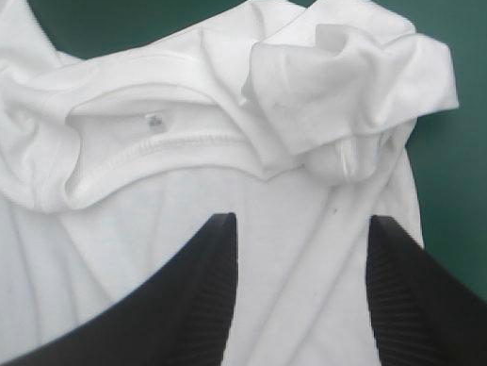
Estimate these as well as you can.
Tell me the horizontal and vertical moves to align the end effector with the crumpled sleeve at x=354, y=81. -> right: 29 millimetres and up: 8 millimetres
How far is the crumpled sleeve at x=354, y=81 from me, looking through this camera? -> ~247 millimetres
